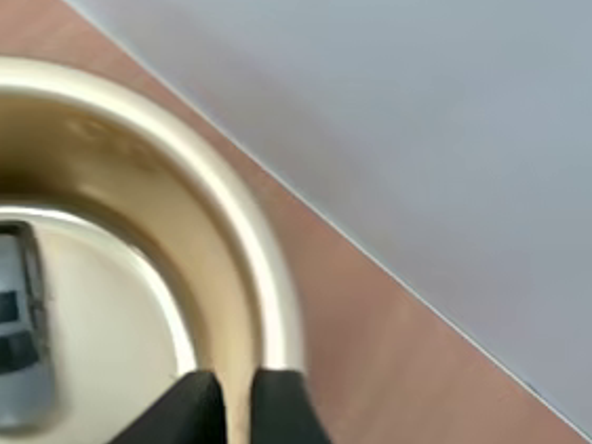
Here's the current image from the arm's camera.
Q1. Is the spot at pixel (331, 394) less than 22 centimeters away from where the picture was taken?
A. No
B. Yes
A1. A

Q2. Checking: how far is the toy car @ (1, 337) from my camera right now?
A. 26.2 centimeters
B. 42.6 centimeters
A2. A

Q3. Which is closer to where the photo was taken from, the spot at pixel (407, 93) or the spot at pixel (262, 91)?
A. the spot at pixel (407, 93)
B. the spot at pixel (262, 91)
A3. A

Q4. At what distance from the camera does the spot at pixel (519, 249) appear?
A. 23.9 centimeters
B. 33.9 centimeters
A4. A

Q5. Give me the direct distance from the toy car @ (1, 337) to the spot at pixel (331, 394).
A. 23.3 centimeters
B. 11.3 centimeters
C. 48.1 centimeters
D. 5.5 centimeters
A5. B

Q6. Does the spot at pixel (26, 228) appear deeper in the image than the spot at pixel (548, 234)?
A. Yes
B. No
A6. A

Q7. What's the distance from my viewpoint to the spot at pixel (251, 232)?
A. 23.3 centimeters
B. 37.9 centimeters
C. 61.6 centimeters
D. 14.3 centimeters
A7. A

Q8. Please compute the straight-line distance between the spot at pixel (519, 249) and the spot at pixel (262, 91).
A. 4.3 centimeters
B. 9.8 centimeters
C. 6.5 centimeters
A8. B

